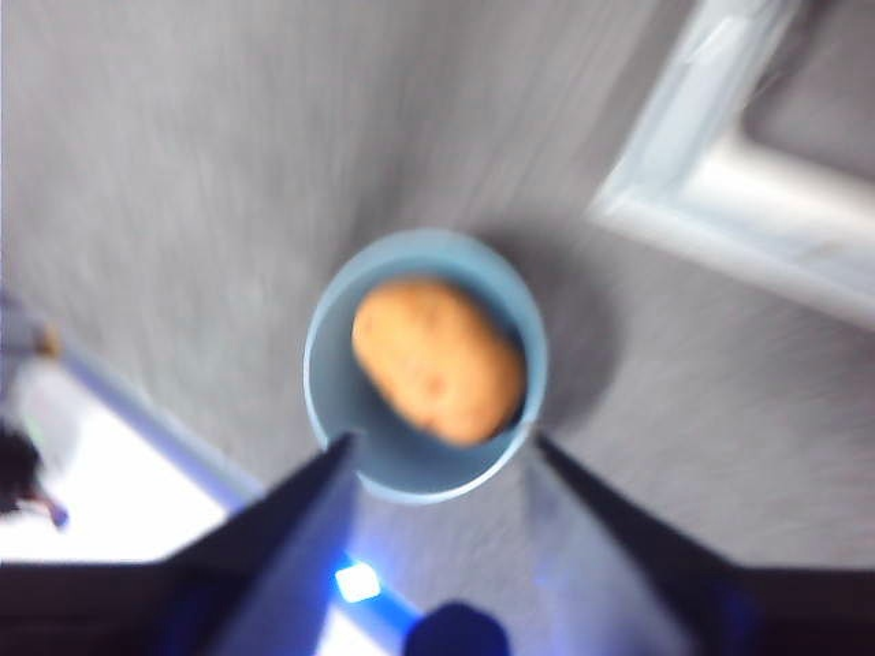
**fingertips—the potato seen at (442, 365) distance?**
The fingertips are 13.6 cm from the potato seen at (442, 365).

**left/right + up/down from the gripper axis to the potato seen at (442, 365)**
To line the gripper up with the potato seen at (442, 365) in its own frame, it should move 0.2 cm left and 4.1 cm down.

